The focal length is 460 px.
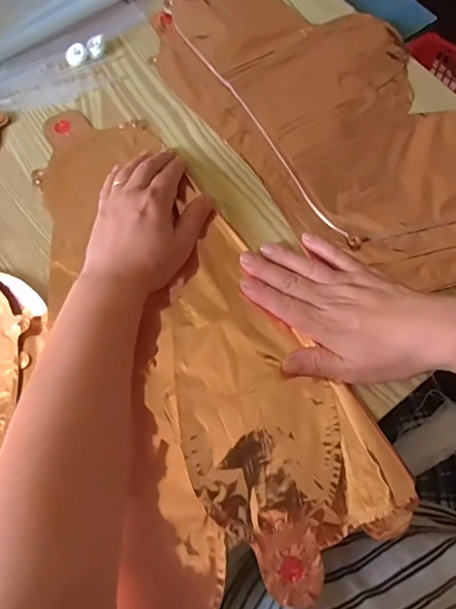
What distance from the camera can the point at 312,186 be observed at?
0.417 metres

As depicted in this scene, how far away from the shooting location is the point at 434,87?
0.451 m

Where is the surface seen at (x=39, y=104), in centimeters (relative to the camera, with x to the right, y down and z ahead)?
(-19.1, -20.4, 45.5)

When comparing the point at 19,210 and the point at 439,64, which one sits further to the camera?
the point at 439,64

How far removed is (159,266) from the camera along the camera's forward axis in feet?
1.174

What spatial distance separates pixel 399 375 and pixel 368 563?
0.153 metres

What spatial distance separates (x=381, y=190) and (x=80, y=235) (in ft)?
0.920

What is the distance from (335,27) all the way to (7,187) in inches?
15.07

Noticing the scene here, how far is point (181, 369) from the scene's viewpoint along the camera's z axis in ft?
1.200

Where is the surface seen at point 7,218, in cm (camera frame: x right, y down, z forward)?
(-19.9, -7.9, 41.6)

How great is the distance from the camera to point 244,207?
41.5cm

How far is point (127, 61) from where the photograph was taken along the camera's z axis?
1.549 ft

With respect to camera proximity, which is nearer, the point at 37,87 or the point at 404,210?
the point at 404,210

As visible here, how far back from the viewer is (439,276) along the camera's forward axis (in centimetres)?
38.6

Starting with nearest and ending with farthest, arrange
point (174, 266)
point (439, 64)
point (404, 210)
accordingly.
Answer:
point (174, 266) < point (404, 210) < point (439, 64)

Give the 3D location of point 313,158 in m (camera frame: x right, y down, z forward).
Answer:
(0.083, -0.141, 0.425)

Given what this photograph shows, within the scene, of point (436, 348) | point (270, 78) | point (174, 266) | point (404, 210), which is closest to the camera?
point (436, 348)

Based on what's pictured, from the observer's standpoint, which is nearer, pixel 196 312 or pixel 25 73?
pixel 196 312

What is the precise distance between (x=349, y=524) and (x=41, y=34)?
550 millimetres

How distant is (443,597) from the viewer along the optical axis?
12.02 inches

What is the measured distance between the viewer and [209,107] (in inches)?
17.67

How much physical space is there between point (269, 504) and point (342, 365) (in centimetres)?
11.1

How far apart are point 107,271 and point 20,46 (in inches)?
12.42
